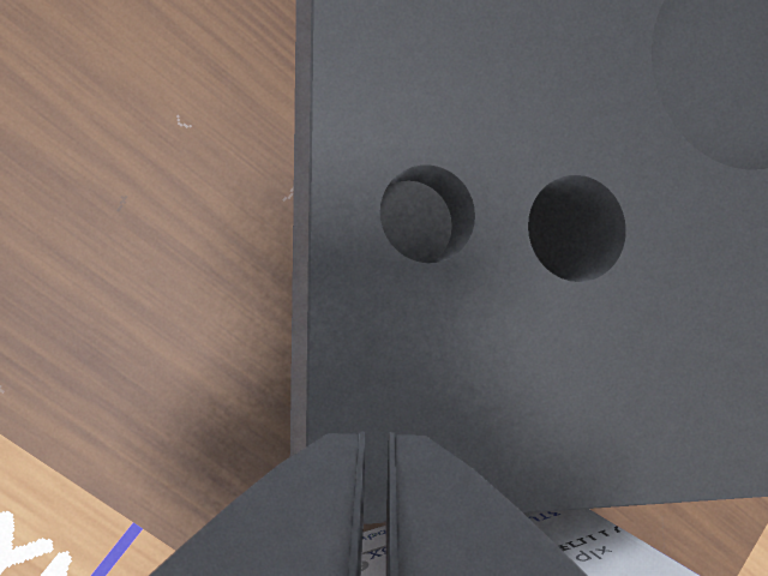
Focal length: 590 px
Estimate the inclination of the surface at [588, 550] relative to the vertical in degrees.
0
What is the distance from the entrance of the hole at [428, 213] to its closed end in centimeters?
1.6
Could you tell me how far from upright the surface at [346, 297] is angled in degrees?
90
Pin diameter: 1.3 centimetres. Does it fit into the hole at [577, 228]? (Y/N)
Y
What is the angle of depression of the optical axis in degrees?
78
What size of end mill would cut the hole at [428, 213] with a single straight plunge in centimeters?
2.1
